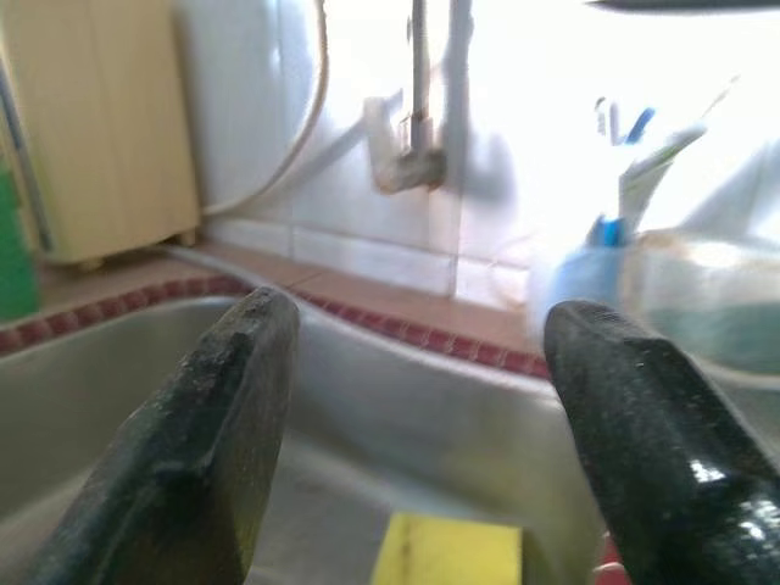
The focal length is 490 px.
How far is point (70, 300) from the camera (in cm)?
41.1
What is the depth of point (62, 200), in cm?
41.6
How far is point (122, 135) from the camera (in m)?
0.456
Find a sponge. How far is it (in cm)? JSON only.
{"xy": [445, 555], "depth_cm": 33.0}
